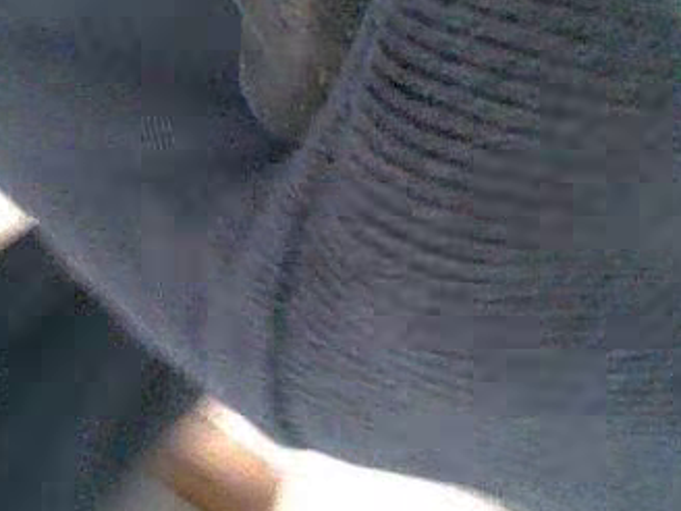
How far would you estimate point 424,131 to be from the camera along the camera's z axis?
0.05m

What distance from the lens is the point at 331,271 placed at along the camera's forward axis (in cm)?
6.0

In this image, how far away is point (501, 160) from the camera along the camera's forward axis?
0.185 ft

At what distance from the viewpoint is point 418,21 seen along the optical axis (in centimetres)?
5.2

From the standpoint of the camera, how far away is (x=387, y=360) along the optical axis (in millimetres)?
61

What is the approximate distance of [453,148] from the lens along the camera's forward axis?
55mm

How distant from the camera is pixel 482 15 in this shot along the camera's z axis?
52 mm

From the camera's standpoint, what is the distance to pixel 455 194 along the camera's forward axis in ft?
0.18

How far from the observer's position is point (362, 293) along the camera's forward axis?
5.9 cm
